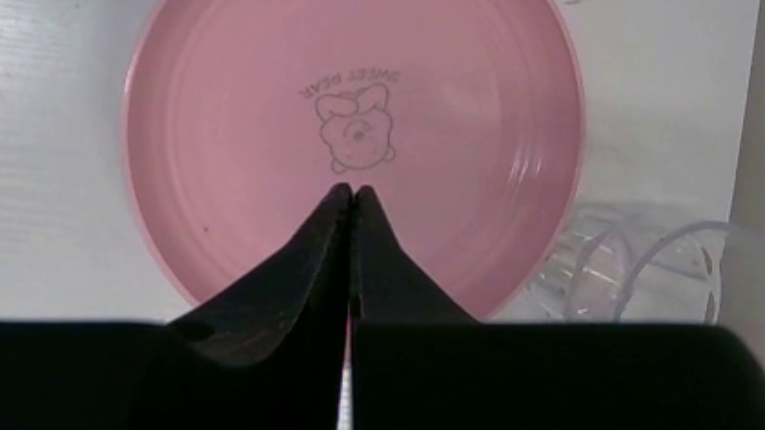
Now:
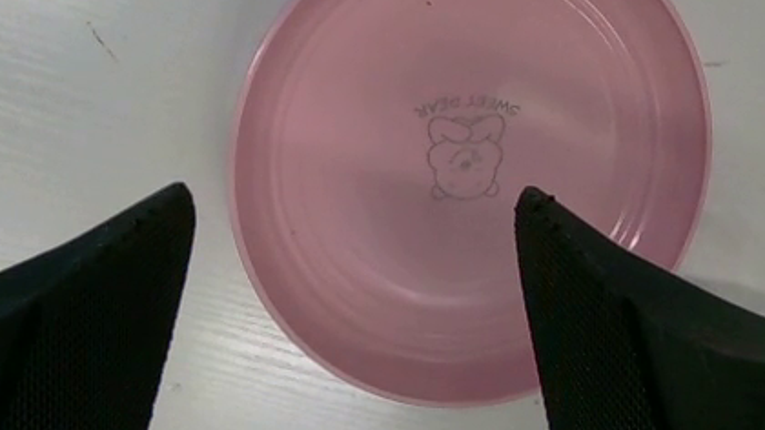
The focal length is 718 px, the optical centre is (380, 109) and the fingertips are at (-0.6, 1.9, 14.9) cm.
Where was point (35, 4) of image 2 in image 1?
out of view
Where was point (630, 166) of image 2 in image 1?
[515, 111]
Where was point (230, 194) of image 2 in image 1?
[133, 204]
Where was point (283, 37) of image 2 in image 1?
[153, 48]
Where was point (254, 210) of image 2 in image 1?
[161, 215]
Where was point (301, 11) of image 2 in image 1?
[167, 19]
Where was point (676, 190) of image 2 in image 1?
[559, 129]
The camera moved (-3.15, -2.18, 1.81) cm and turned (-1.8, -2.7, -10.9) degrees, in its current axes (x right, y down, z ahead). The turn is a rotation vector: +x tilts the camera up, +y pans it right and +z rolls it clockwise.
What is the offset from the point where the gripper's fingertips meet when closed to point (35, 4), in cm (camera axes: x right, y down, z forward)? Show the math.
In image 1: out of view, so can't triangulate
Depth ≈ 25.5 cm
Right of the camera ≈ -12.4 cm
Down from the camera ≈ -3.8 cm
From the fingertips = (right, down, depth) - fingertips = (-12.4, -3.8, 25.5) - (-0.6, 1.9, 14.9) = (-11.8, -5.7, 10.6) cm
Between the fingers? no
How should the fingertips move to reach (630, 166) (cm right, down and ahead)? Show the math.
In image 1: (515, 111)
Lens distortion: small
Corrected for the turn = (515, 111) rotated by (1.8, 2.7, 10.9) degrees = (549, 117)
Parallax in x = 549 - 630 = -81 px
Pixels from centre = 549 - 380 = 169 px
Depth = (focal length × move right - pixels from centre × move ahead) / parallax = (718 × (-3.15) - 169 × 1.81) / (-81) = (-2261.7 - 305.89) / (-81) = -2567.59 / (-81) = 31.7 cm
Right of the camera = (x - centre x) × depth / focal length = (630 - 380) × 31.7 / 718 = 11.0 cm
Down from the camera = (y - centre y) × depth / focal length = (166 - 109) × 31.7 / 718 = 2.5 cm
From the fingertips = (right, down, depth) - fingertips = (11.0, 2.5, 31.7) - (-0.6, 1.9, 14.9) = (11.6, 0.6, 16.8) cm
Between the fingers? no
